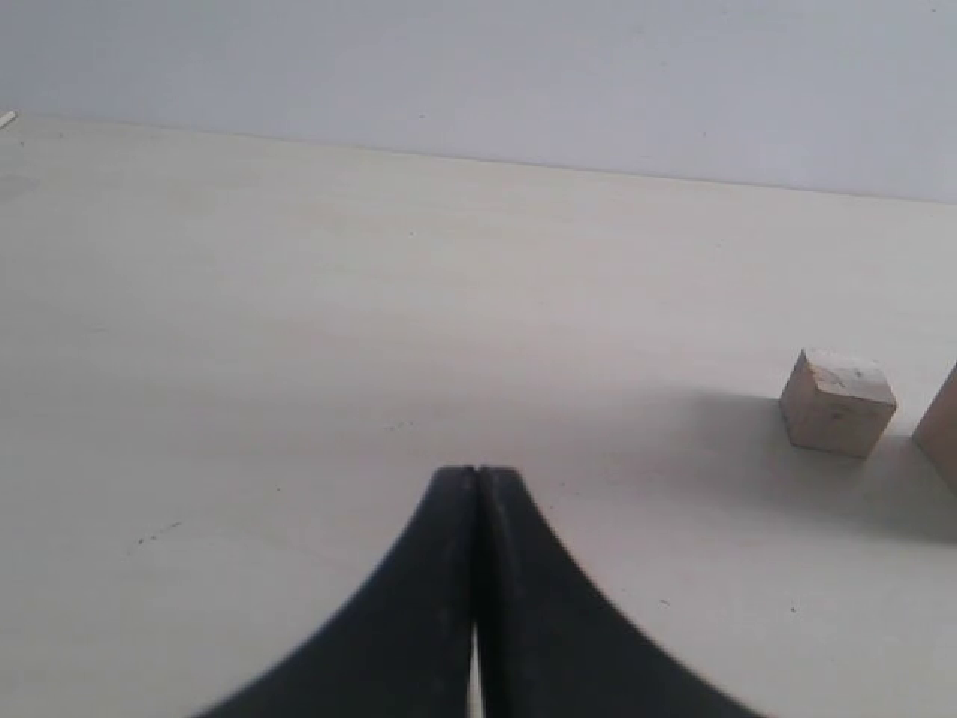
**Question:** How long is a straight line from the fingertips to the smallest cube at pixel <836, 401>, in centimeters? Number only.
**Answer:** 31.5

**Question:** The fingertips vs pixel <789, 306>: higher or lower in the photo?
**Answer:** lower

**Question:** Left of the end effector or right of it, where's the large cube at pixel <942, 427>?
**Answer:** right

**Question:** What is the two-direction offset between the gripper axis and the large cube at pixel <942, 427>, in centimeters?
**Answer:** 24.4 right, 11.6 down

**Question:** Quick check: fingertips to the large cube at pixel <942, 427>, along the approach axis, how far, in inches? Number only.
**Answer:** 9.7

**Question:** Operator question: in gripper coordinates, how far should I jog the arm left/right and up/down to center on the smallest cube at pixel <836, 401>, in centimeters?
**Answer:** 18.2 right, 9.7 down

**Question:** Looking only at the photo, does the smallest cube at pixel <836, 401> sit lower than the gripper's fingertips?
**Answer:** no

